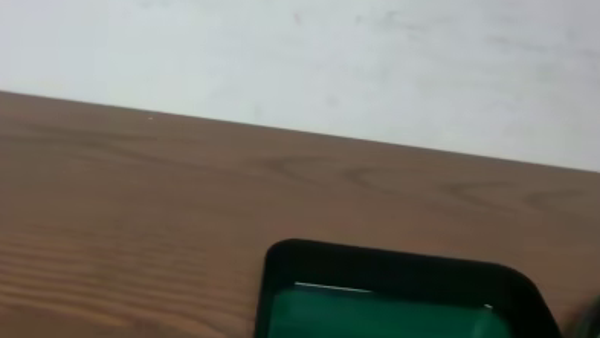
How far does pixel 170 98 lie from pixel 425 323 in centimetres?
42.0

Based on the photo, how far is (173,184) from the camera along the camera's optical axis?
47.7 centimetres

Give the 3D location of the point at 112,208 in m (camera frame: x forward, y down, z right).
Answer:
(0.428, 0.035, -0.162)

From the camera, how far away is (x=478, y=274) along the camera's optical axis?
0.351m

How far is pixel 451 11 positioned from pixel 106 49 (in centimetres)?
39.8

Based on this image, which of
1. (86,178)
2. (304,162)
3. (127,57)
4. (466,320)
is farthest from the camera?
(127,57)

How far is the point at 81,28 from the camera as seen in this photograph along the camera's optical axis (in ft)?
1.927

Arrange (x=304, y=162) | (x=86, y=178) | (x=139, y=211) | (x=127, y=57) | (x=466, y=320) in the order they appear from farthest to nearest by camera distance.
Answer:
(x=127, y=57)
(x=304, y=162)
(x=86, y=178)
(x=139, y=211)
(x=466, y=320)

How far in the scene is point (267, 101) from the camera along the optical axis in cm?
61.2

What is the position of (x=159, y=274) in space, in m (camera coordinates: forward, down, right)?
(0.360, 0.077, -0.103)

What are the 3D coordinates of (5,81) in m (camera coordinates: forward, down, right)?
(0.624, -0.107, -0.365)

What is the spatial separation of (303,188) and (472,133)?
248 mm

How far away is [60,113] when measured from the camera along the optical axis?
23.14 inches

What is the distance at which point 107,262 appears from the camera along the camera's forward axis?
365mm

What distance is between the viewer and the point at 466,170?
58.2 cm

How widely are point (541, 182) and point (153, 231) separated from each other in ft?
1.444

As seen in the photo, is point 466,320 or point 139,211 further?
point 139,211

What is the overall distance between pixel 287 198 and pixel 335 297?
14.5 cm

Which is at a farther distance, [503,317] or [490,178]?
[490,178]

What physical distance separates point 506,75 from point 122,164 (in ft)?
1.429

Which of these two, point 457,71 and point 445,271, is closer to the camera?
point 445,271

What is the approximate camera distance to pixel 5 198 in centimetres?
42.2

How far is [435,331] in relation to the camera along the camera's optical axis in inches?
13.20
